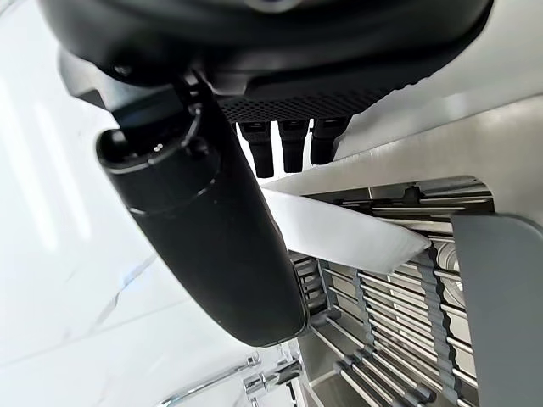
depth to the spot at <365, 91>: 68 millimetres.
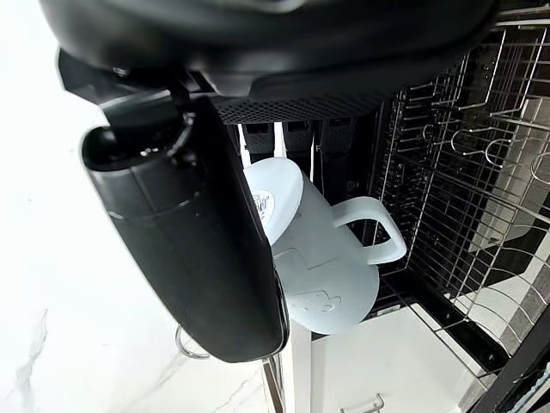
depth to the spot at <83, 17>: 42 millimetres.
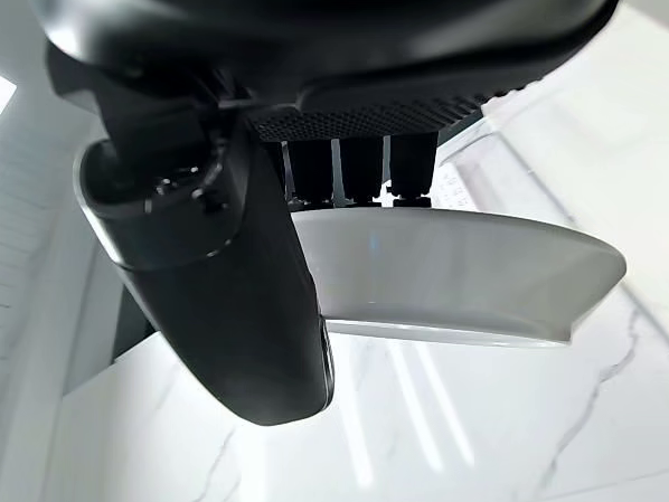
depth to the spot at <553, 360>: 658 millimetres.
